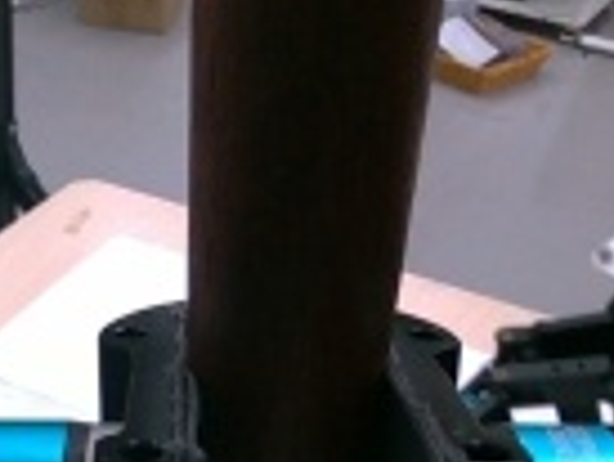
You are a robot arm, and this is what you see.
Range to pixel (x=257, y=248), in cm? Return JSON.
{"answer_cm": 8.3}
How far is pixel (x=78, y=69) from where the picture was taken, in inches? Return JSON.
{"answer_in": 110.7}
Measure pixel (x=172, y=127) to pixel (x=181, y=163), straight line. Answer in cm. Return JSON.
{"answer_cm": 20.3}
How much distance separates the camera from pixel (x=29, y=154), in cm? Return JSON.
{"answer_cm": 229.6}
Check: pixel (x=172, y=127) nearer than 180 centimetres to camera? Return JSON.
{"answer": false}
